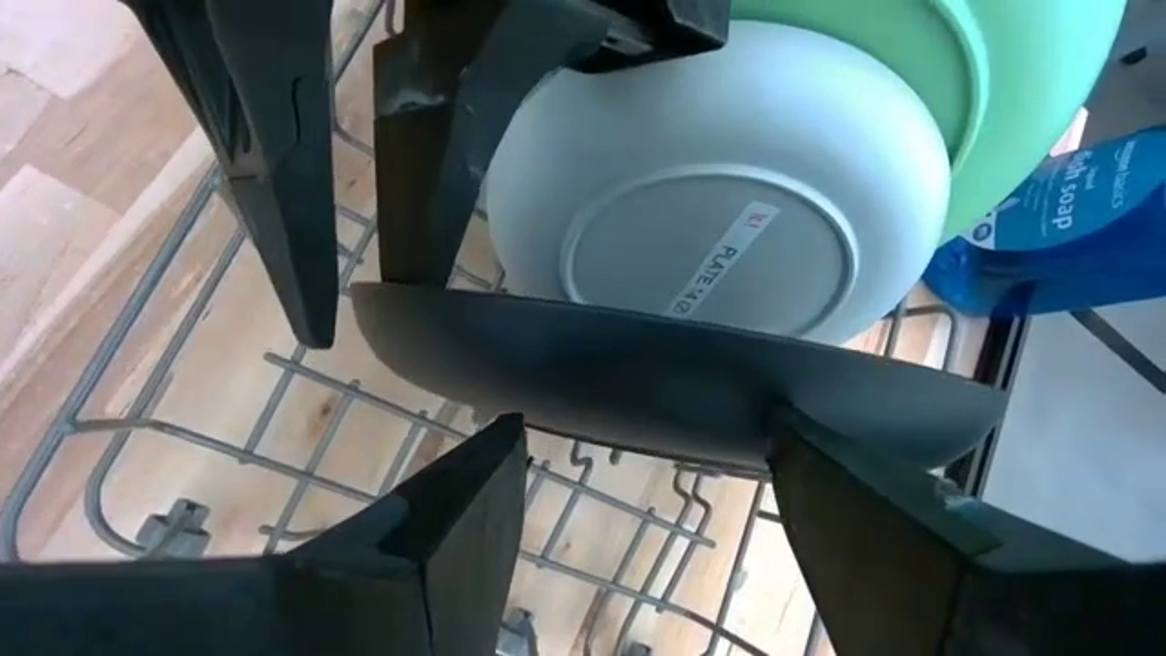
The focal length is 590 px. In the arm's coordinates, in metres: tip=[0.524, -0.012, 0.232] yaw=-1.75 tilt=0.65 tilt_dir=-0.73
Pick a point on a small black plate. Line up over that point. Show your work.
Small black plate: pixel (693, 372)
Going straight down, the gripper lands at: (638, 432)
Error right in the image ≈ 0.006 m
Error up in the image ≈ 0.010 m
Image right, in the arm's axes = (cos(yaw), sin(yaw)) = (cos(-1.75), sin(-1.75)) = (-0.178, -0.984)
Image up, in the arm's axes = (-sin(yaw), cos(yaw)) = (0.984, -0.178)
Move = error right × image right + error up × image up = 0.006 × (-0.178, -0.984) + 0.010 × (0.984, -0.178) = (0.009, -0.008) m
Goal = tip + move = (0.524, -0.012) + (0.009, -0.008) = (0.533, -0.020) m
Distance to move = √(0.009² + (-0.008)²) = 0.012 m
Lined up before moving (within 0.02 m)? 0.012 < 0.02, so yes
